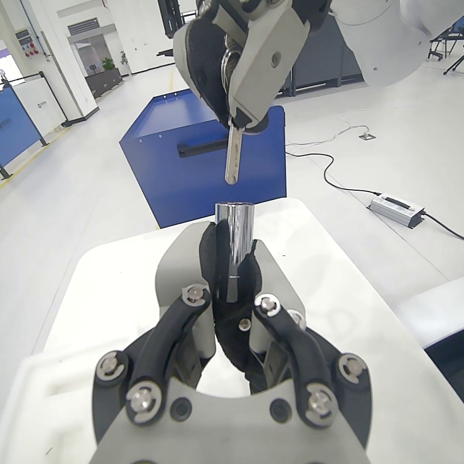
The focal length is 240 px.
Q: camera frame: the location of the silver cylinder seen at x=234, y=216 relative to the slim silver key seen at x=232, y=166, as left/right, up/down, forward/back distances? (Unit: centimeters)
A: 0.1 right / 2.5 down / 0.0 forward
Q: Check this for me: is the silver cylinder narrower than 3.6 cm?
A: Yes
